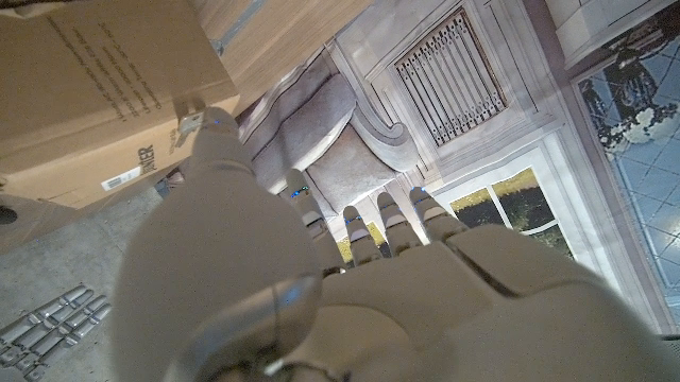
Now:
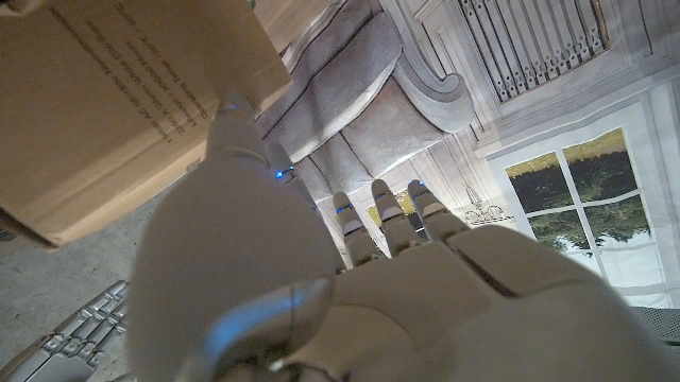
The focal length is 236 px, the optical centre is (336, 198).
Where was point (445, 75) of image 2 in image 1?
[392, 124]
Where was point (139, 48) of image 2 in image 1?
[112, 52]
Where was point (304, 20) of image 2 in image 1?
[274, 75]
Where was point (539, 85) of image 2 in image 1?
[464, 132]
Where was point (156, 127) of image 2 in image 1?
[115, 108]
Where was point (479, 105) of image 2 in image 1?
[422, 148]
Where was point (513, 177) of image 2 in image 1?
[457, 211]
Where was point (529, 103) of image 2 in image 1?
[459, 147]
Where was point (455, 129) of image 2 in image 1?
[404, 169]
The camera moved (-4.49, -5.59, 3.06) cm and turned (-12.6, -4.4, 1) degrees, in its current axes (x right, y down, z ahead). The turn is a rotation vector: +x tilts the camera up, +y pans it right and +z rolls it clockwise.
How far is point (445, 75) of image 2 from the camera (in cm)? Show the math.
Match in image 1: (392, 124)
Lens distortion: small, but non-square pixels can throw off triangulation
Depth by eye: about 45.0 cm
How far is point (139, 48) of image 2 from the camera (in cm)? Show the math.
Match in image 1: (112, 52)
Lens distortion: small, but non-square pixels can throw off triangulation
Depth by eye: about 12.6 cm
